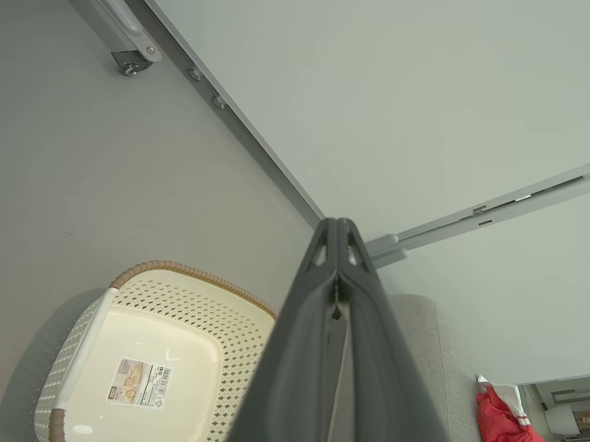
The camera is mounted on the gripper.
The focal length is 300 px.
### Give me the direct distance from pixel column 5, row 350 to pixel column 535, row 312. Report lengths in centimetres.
136

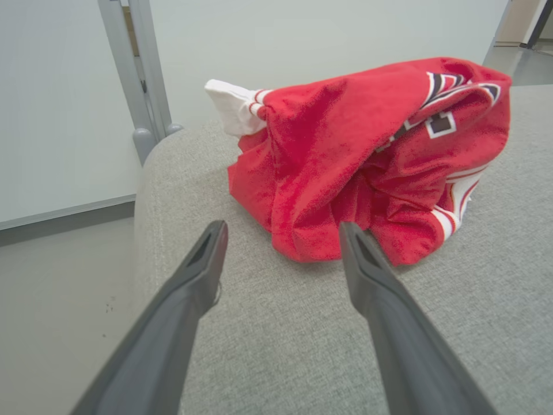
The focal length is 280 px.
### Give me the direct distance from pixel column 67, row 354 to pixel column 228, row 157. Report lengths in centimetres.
49

